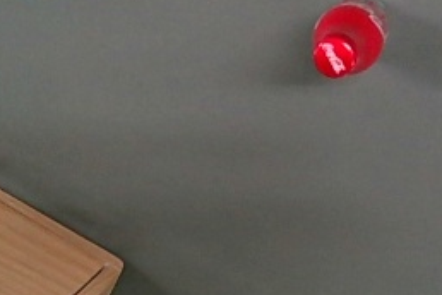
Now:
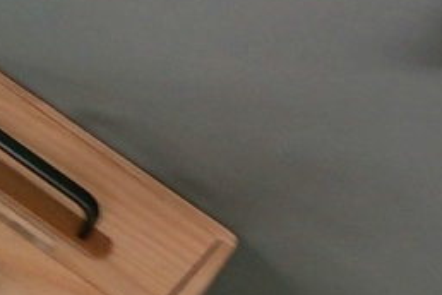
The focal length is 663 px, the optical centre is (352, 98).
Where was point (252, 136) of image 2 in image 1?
[130, 164]
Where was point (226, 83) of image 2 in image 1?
[100, 115]
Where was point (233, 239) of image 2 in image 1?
[119, 264]
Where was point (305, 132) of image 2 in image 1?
[179, 156]
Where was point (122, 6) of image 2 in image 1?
out of view
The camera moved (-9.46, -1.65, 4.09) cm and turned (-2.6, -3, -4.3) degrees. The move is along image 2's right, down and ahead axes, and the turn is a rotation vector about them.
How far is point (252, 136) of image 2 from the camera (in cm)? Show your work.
Same point in image 1: (130, 164)
Lens distortion: small
Without the rotation = (130, 164) rotated by (2.6, 3, 4.3) degrees = (165, 118)
Parallax in x = 165 - 252 = -87 px
Pixels from centre = 165 - 352 = -187 px
Depth = (focal length × move right - pixels from centre × move ahead) / parallax = (663 × (-9.46) - (-187) × 4.09) / (-87) = (-6271.98 - (-764.83)) / (-87) = -5507.15 / (-87) = 63.3 cm
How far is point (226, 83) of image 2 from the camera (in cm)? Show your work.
Same point in image 1: (100, 115)
Lens distortion: small
Without the rotation = (100, 115) rotated by (2.6, 3, 4.3) degrees = (139, 68)
Parallax in x = 139 - 226 = -87 px
Pixels from centre = 139 - 352 = -213 px
Depth = (focal length × move right - pixels from centre × move ahead) / parallax = (663 × (-9.46) - (-213) × 4.09) / (-87) = (-6271.98 - (-871.17)) / (-87) = -5400.81 / (-87) = 62.1 cm
